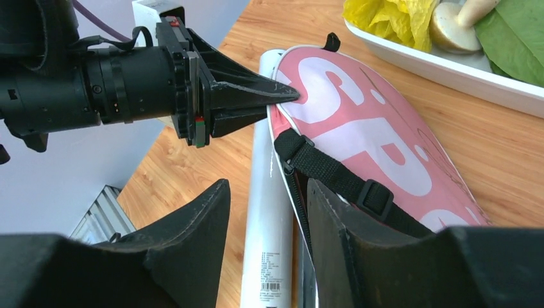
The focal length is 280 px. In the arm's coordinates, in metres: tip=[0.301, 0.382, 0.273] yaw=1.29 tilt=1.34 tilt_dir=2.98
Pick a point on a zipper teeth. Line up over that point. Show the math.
Zipper teeth: pixel (301, 213)
Where the gripper would land: (298, 207)
Gap right in the image: about 0.001 m
Gap up in the image: about -0.005 m
Image right, in the arm's axes = (cos(yaw), sin(yaw)) = (cos(1.29), sin(1.29)) = (0.277, 0.961)
Image up, in the arm's axes = (-sin(yaw), cos(yaw)) = (-0.961, 0.277)
Move = gap right * image right + gap up * image up = 0.001 * (0.277, 0.961) + (-0.005) * (-0.961, 0.277) = (0.005, 0.000) m
Target = tip + move = (0.301, 0.382) + (0.005, 0.000) = (0.306, 0.382) m
Distance to move = sqrt(0.005^2 + 0.000^2) = 0.005 m
Lined up to begin with (within 0.02 m)? 0.005 < 0.02, so yes
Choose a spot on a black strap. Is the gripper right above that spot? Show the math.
Black strap: pixel (367, 194)
Where the gripper would land: (298, 207)
Gap right in the image: about 0.047 m
Gap up in the image: about 0.003 m
Image right, in the arm's axes = (cos(yaw), sin(yaw)) = (cos(1.29), sin(1.29)) = (0.277, 0.961)
Image up, in the arm's axes = (-sin(yaw), cos(yaw)) = (-0.961, 0.277)
Move = gap right * image right + gap up * image up = 0.047 * (0.277, 0.961) + 0.003 * (-0.961, 0.277) = (0.010, 0.046) m
Target = tip + move = (0.301, 0.382) + (0.010, 0.046) = (0.311, 0.428) m
Distance to move = sqrt(0.010^2 + 0.046^2) = 0.047 m
Lined up (within 0.02 m)? 0.047 >= 0.02, so no
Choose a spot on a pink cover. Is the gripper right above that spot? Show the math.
Pink cover: pixel (352, 113)
Where the gripper would land: (298, 207)
Gap right in the image: about 0.042 m
Gap up in the image: about 0.078 m
Image right, in the arm's axes = (cos(yaw), sin(yaw)) = (cos(1.29), sin(1.29)) = (0.277, 0.961)
Image up, in the arm's axes = (-sin(yaw), cos(yaw)) = (-0.961, 0.277)
Move = gap right * image right + gap up * image up = 0.042 * (0.277, 0.961) + 0.078 * (-0.961, 0.277) = (-0.063, 0.062) m
Target = tip + move = (0.301, 0.382) + (-0.063, 0.062) = (0.238, 0.444) m
Distance to move = sqrt((-0.063)^2 + 0.062^2) = 0.088 m
Lined up (within 0.02 m)? 0.088 >= 0.02, so no
